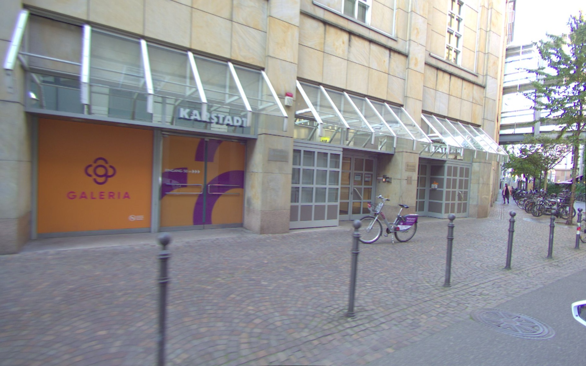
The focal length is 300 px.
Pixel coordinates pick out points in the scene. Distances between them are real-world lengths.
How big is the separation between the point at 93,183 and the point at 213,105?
122 inches

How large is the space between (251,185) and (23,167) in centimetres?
435

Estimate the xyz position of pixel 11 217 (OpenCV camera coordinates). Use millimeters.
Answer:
(-4545, 504, 4809)

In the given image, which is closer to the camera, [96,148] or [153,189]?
[96,148]

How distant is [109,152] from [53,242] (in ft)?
6.46

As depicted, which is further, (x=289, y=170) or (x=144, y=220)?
(x=289, y=170)

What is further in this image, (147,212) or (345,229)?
(345,229)

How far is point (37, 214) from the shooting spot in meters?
5.81

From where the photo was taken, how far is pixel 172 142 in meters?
7.07

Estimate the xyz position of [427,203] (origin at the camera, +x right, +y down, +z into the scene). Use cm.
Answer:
(564, 75, 1278)

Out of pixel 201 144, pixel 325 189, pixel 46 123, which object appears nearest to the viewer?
pixel 46 123

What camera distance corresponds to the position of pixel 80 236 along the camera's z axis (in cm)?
617

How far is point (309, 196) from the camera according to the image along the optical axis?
8.70 metres

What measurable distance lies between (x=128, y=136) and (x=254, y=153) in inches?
110

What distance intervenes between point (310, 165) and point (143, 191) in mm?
4276

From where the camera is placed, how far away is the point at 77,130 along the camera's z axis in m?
6.07

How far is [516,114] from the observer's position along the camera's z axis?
2452 cm

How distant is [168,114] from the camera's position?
20.9 feet

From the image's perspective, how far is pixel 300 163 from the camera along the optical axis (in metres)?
8.30

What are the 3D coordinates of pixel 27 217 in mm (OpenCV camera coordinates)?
(-5000, 581, 5622)

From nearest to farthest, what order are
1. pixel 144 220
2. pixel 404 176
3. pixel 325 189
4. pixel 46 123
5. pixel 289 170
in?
pixel 46 123, pixel 144 220, pixel 289 170, pixel 325 189, pixel 404 176

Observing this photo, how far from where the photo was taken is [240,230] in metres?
7.59

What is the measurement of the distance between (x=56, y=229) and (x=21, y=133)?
1.86m
